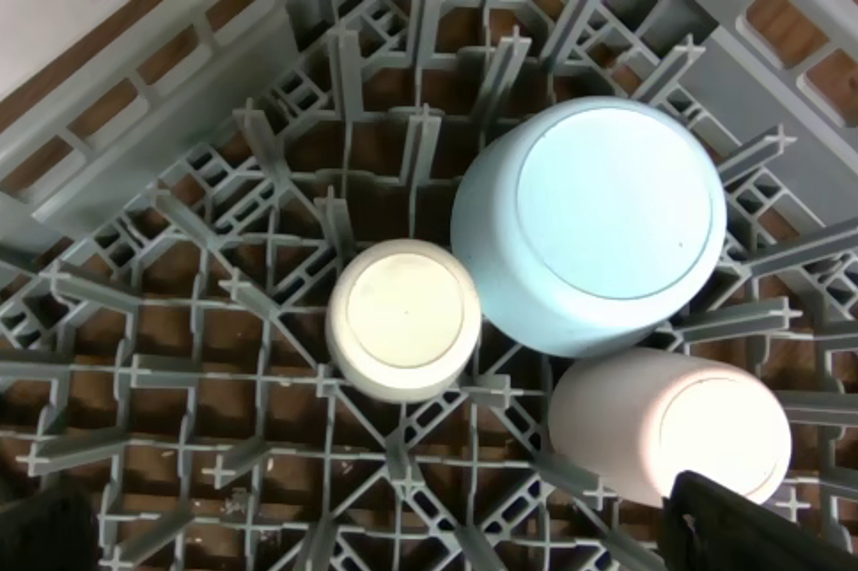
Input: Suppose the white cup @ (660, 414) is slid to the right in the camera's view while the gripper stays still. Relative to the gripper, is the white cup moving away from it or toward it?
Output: away from it
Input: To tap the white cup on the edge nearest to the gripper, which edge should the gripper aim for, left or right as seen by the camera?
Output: left
